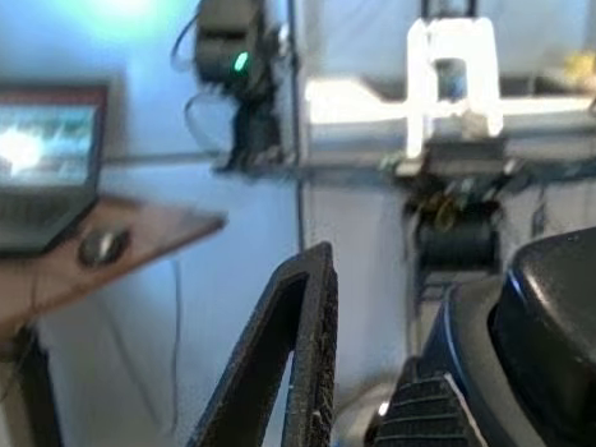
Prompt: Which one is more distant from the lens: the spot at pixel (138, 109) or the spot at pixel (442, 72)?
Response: The spot at pixel (138, 109).

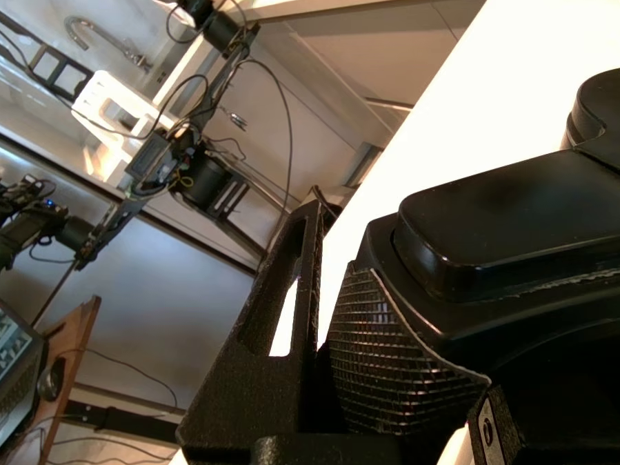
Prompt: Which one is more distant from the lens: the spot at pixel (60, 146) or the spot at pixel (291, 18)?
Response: The spot at pixel (60, 146).

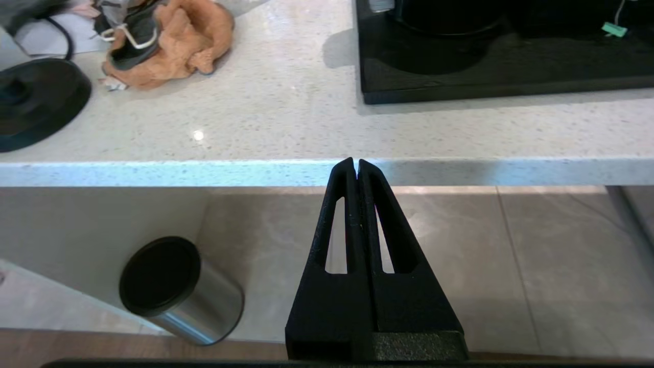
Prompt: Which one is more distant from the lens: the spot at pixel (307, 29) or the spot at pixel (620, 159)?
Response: The spot at pixel (307, 29).

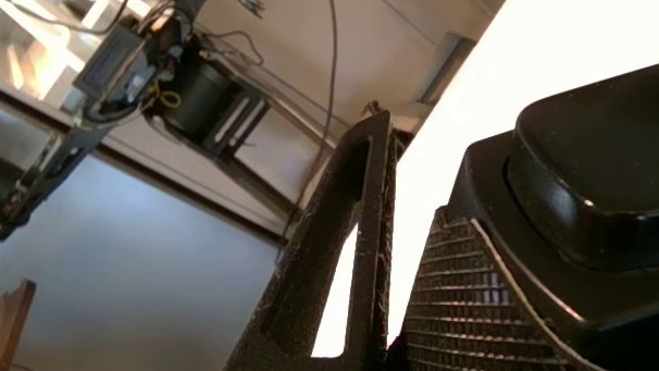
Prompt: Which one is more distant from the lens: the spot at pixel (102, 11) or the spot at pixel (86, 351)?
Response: The spot at pixel (86, 351).

